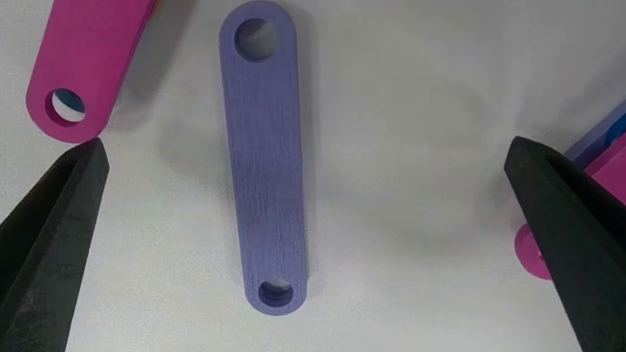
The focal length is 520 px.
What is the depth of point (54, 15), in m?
0.115
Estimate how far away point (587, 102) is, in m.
0.128
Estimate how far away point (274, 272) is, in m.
0.148
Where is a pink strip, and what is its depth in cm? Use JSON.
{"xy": [108, 12], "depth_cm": 11.4}
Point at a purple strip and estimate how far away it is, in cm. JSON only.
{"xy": [264, 156], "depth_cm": 13.4}
